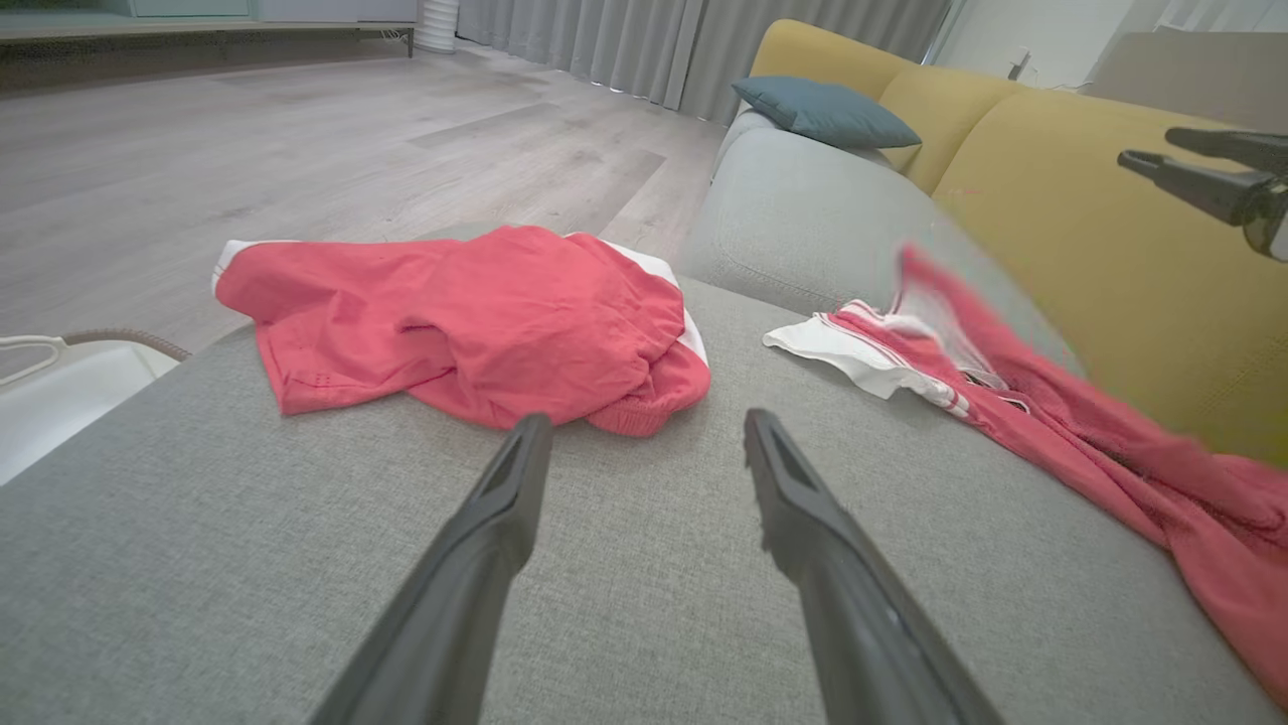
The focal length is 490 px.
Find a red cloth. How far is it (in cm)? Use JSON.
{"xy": [511, 323], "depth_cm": 22.2}
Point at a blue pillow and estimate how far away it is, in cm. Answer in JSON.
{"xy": [820, 112], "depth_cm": 145.8}
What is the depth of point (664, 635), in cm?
18.5
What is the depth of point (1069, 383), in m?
0.37
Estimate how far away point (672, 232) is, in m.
1.54
